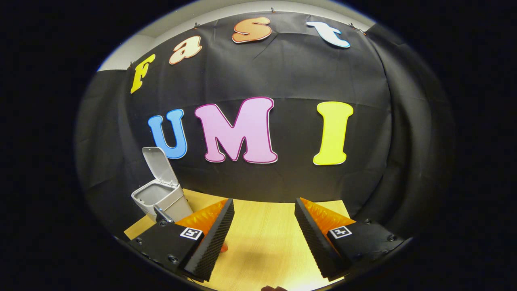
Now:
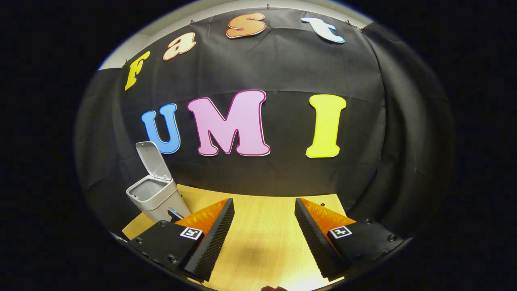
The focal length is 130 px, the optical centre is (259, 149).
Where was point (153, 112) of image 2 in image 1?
[160, 117]
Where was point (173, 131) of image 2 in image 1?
[180, 137]
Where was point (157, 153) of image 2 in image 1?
[164, 159]
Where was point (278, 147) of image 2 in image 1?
[285, 154]
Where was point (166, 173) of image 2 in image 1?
[172, 178]
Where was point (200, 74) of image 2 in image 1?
[207, 80]
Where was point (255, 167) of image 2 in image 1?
[262, 174]
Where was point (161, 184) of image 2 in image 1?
[168, 189]
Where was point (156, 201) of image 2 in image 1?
[162, 206]
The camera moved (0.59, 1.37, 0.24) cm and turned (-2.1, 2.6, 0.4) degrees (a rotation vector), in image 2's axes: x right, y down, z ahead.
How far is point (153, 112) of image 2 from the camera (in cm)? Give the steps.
In image 1: (160, 117)
Lens distortion: too large to triangulate
Depth ≈ 50.4 cm
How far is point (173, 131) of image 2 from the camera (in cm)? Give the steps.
In image 1: (180, 137)
Lens distortion: too large to triangulate
Depth ≈ 54.3 cm
